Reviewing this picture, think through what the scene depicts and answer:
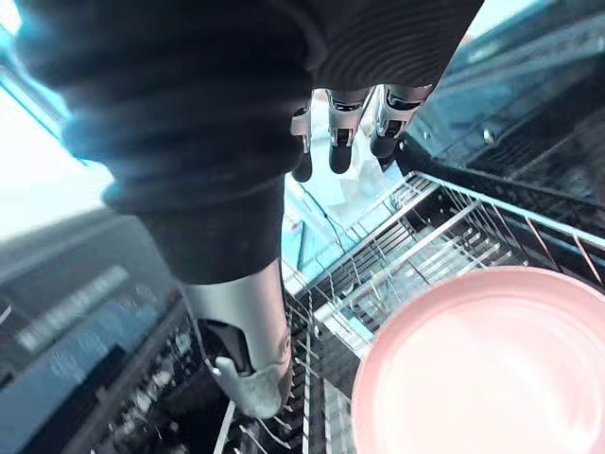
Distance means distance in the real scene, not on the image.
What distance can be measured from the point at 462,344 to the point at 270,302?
0.710ft

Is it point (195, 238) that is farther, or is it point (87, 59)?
point (195, 238)

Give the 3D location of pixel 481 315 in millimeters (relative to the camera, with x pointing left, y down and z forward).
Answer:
(-150, 62, 231)

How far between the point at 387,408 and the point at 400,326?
6.6cm

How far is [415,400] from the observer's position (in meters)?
0.23

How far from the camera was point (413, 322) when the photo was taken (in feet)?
0.82

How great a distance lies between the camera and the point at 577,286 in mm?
192

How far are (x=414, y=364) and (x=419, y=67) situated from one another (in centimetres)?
24.0

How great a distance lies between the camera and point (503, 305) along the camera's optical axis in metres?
0.23

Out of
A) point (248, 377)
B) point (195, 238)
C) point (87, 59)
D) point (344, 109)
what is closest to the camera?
point (87, 59)

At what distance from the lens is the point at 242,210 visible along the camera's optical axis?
62 millimetres

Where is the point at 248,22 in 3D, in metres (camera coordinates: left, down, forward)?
(0.006, -0.029, 0.038)

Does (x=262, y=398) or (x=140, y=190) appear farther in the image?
(x=262, y=398)

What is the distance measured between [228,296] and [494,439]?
0.22 m

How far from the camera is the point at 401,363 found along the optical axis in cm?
24.5

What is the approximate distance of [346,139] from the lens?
0.584 feet

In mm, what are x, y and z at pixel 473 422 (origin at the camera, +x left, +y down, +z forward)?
(-125, 129, 201)

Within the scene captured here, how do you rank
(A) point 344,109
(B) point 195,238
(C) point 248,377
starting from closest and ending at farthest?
(B) point 195,238 → (C) point 248,377 → (A) point 344,109

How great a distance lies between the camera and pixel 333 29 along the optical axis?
50 mm

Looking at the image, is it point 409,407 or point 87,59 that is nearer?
point 87,59

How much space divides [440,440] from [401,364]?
57 mm

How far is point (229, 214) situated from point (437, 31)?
5.2 cm

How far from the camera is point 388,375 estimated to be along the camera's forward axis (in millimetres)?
245
